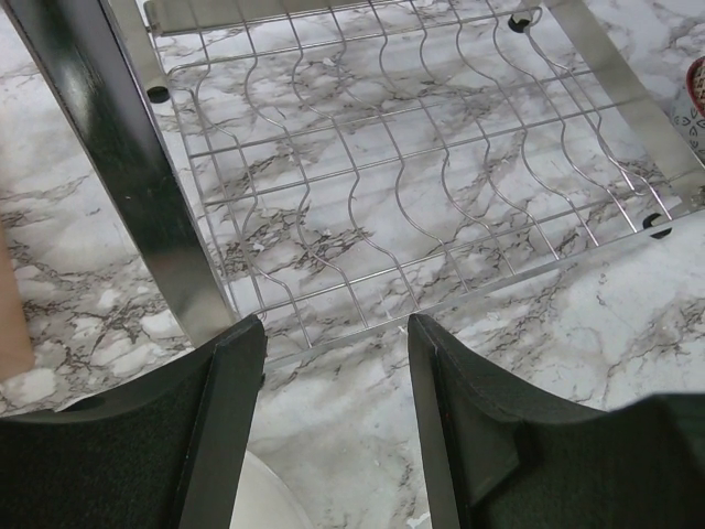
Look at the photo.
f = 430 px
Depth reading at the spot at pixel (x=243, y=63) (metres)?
approximately 0.400 m
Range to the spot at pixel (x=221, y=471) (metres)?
approximately 0.100 m
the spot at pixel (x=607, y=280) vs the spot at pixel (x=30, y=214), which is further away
the spot at pixel (x=607, y=280)
